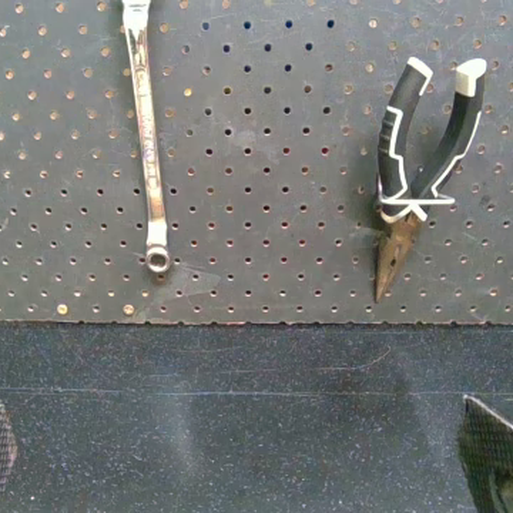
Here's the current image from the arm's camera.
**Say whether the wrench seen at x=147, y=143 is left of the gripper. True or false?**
true

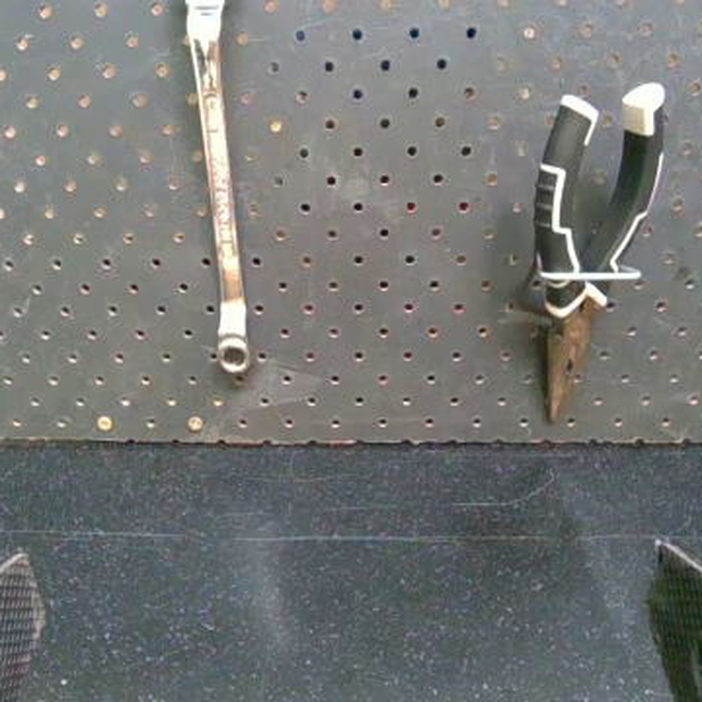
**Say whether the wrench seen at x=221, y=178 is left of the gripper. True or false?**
true

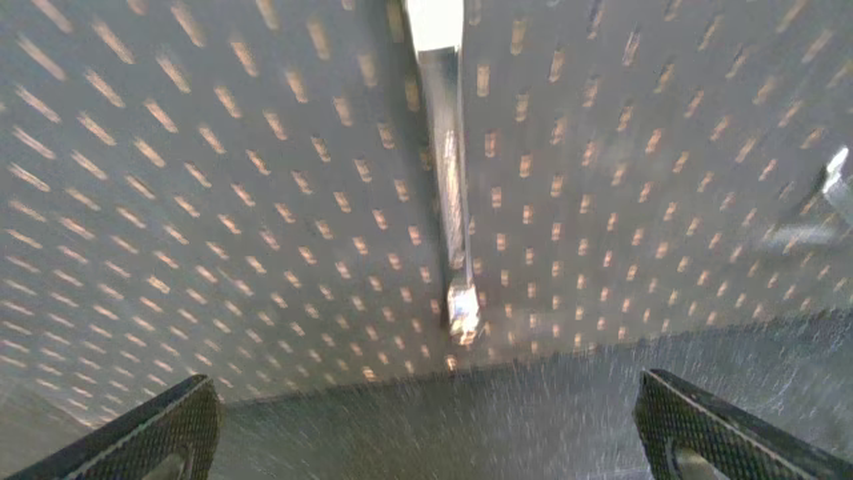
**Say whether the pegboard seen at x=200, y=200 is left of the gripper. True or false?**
true

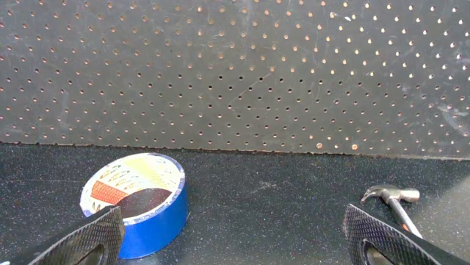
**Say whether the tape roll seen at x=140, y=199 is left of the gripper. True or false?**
true

